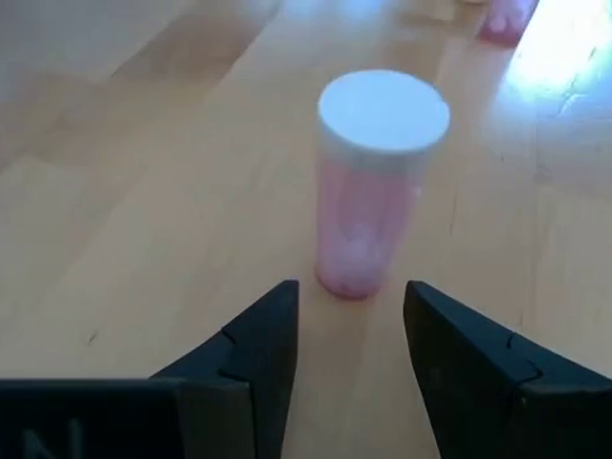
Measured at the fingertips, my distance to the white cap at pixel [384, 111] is 0.051 m.
